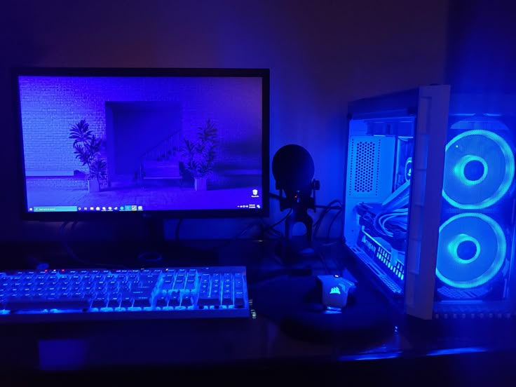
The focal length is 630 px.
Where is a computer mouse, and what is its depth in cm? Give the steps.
Location: (334, 291)
Endpoints: (330, 275), (340, 308)
Size in the image = sqrt((340 - 330)^2 + (308 - 275)^2) = 34 px
Real size: about 6.6 cm
Distance = focal length * real size / size in the image = 630 * 6.6 / 34 = 122.3 cm
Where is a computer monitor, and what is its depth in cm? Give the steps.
Location: (141, 141)
Endpoints: (19, 141), (268, 144)
Size in the image = sqrt((268 - 19)^2 + (144 - 141)^2) = 249 px
Real size: about 56.1 cm
Distance = focal length * real size / size in the image = 630 * 56.1 / 249 = 141.9 cm
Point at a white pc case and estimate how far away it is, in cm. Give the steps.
Location: (434, 199)
Endpoints: (415, 90), (455, 317)
Size in the image = sqrt((455 - 415)^2 + (317 - 90)^2) = 230 px
Real size: about 42.5 cm
Distance = focal length * real size / size in the image = 630 * 42.5 / 230 = 116.4 cm
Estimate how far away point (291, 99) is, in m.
1.597
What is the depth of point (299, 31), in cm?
157.0
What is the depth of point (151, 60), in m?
1.563
